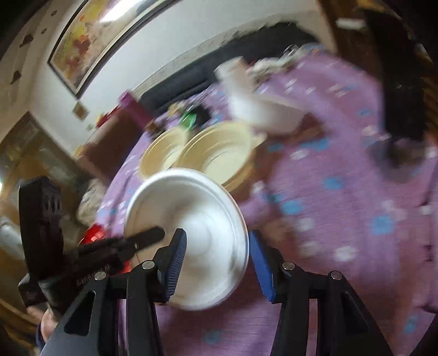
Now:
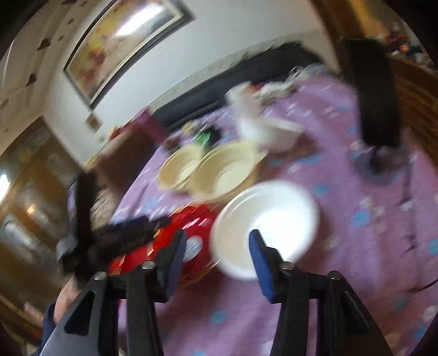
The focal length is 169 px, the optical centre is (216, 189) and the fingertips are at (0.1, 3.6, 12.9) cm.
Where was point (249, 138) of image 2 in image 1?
[242, 118]
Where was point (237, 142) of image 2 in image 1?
[229, 123]
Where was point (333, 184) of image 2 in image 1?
[348, 176]
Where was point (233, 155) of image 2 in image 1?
[224, 138]
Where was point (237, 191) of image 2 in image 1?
[233, 182]
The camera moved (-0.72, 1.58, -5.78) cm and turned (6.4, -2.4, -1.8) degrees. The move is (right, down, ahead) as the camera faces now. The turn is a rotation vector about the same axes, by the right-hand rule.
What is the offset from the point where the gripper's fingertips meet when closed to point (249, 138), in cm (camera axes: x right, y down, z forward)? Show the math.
In image 1: (242, 118)
Lens distortion: small
With the camera's turn undone = (242, 118) rotated by (-6.4, 2.4, 1.8) degrees = (250, 140)
Parallax in y = 140 - 138 = 2 px, too small to triangulate
Estimated depth ~ 30.5 cm
Right of the camera ~ 6.2 cm
Down from the camera ~ -9.6 cm
From the fingertips = (right, down, depth) - fingertips = (6.2, -9.6, 30.5) - (0.1, 3.6, 12.9) = (6.1, -13.2, 17.6) cm
Between the fingers? no
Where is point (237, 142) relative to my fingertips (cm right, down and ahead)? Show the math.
In image 1: (229, 123)
Lens distortion: small
With the camera's turn undone = (229, 123) rotated by (-6.4, 2.4, 1.8) degrees = (237, 144)
Parallax in y = 144 - 142 = 2 px, too small to triangulate
Estimated depth ~ 34.6 cm
Right of the camera ~ 4.5 cm
Down from the camera ~ -9.8 cm
From the fingertips = (right, down, depth) - fingertips = (4.5, -9.8, 34.6) - (0.1, 3.6, 12.9) = (4.4, -13.4, 21.7) cm
Between the fingers? no
